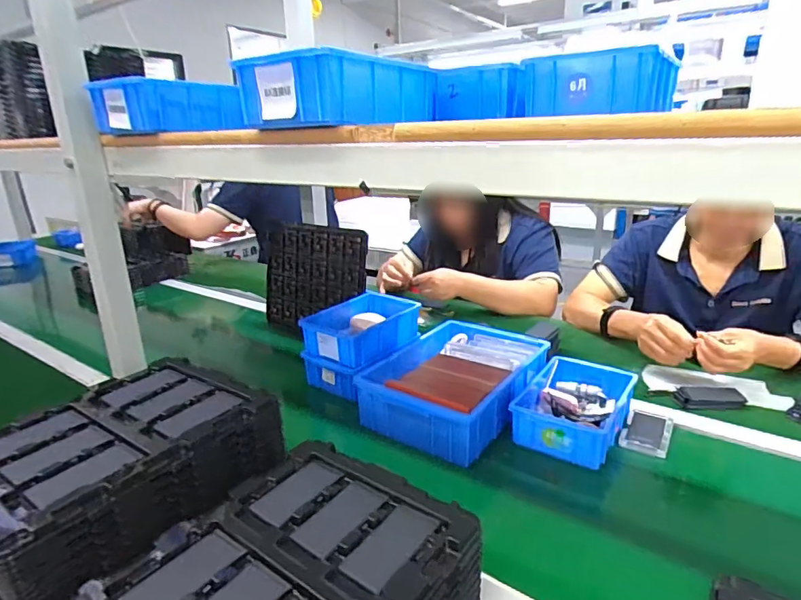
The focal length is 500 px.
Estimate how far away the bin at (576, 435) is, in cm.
74.8
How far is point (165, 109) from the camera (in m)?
0.66
